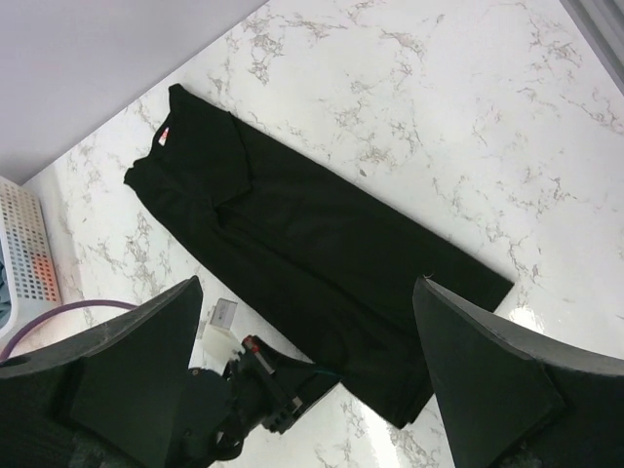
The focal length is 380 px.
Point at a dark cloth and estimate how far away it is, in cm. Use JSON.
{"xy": [322, 257], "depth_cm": 49.4}
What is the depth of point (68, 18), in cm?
54.2
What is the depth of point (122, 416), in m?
0.088
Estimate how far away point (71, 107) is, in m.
0.693
